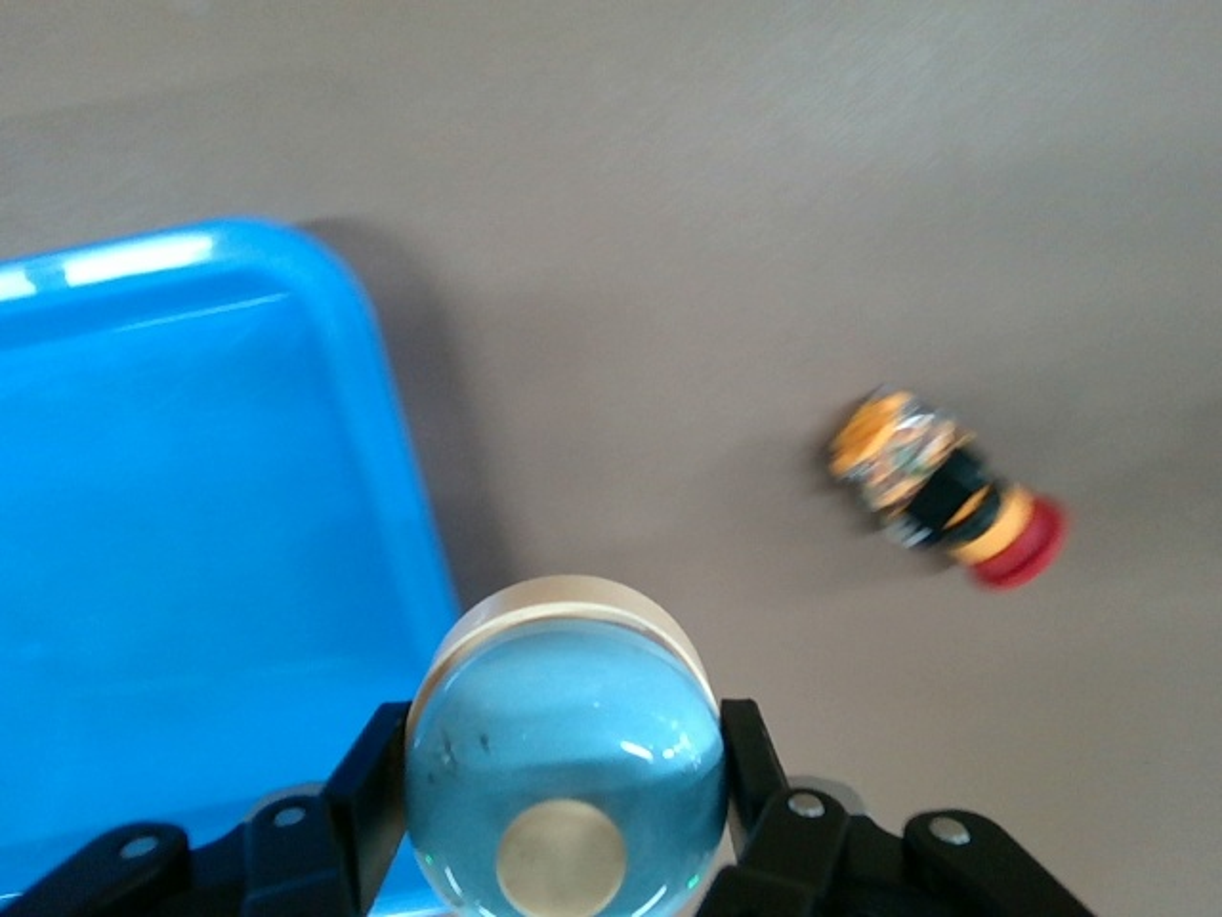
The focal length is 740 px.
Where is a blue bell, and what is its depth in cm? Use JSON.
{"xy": [566, 751], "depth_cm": 11.8}
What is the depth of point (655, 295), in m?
0.25
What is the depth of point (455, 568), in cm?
27.8
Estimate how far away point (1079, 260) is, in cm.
25.4
